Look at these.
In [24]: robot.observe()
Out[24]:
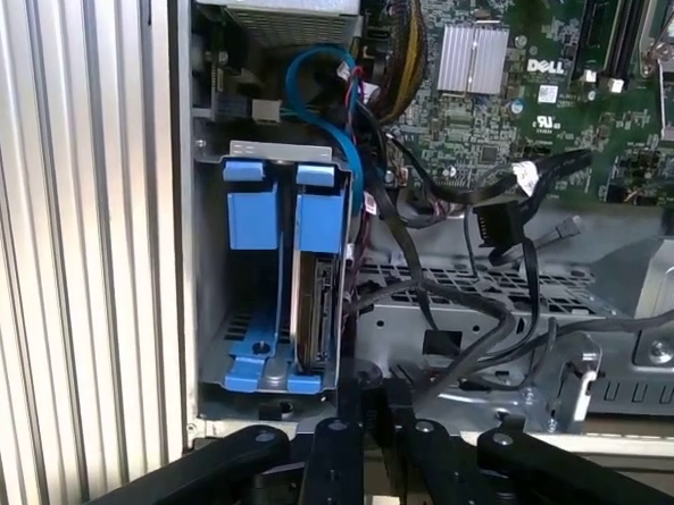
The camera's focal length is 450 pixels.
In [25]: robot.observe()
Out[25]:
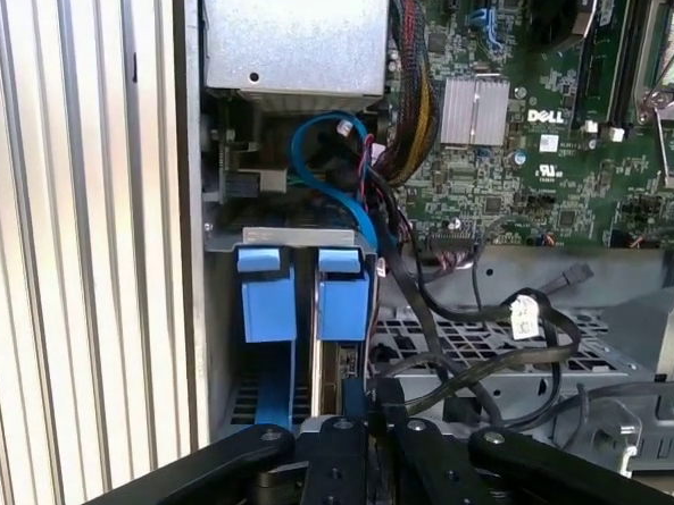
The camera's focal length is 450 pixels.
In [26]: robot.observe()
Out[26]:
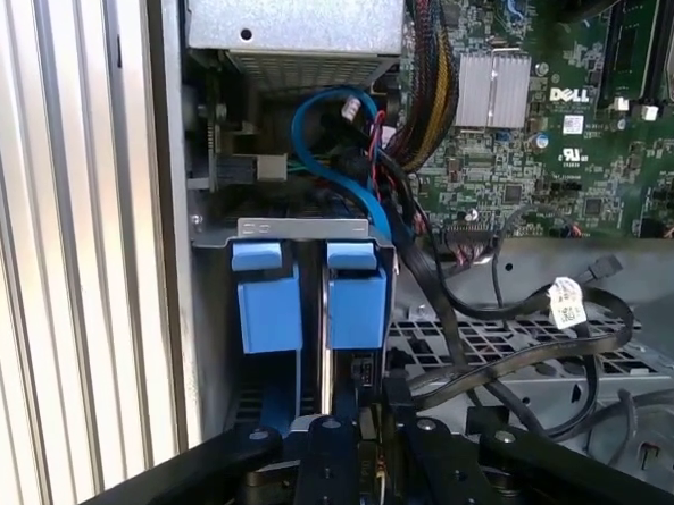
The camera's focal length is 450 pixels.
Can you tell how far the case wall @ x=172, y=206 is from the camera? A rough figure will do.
13 cm

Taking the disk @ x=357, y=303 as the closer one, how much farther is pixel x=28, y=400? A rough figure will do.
16 cm

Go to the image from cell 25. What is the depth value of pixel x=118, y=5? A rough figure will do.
30 cm

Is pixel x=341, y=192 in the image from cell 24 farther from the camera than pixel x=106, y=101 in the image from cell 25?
No

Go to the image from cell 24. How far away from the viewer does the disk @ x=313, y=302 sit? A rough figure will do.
22 cm

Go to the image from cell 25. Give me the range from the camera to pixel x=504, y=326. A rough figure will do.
34 cm

